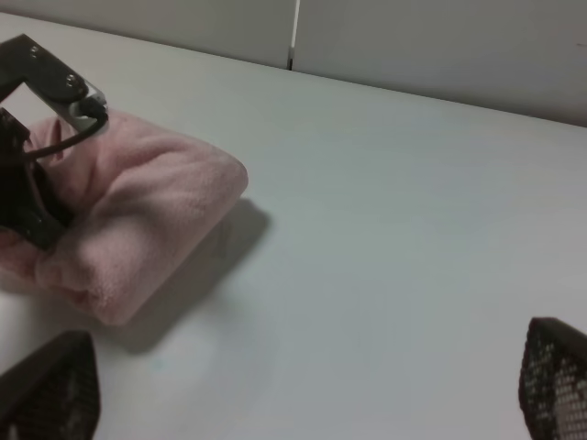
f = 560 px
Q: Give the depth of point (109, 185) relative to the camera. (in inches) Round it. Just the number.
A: 18
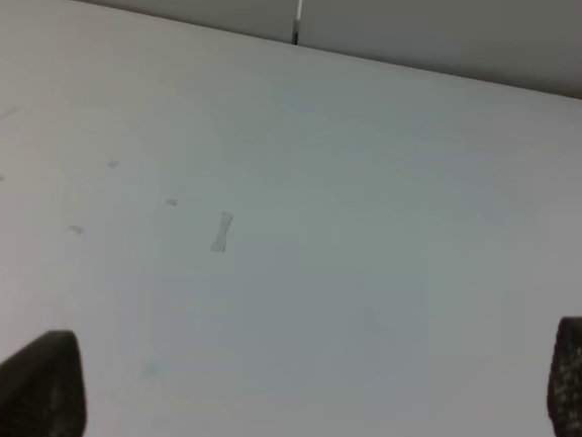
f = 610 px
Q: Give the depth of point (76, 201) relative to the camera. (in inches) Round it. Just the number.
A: 19
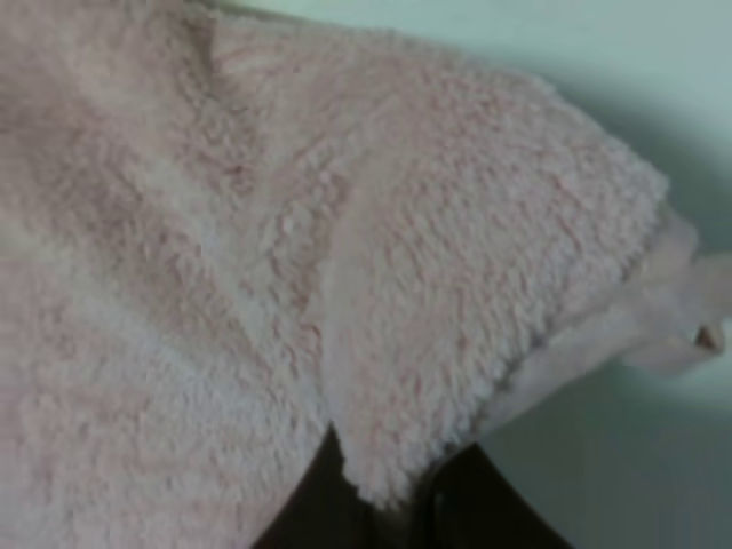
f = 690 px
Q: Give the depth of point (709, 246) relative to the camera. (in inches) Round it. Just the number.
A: 5
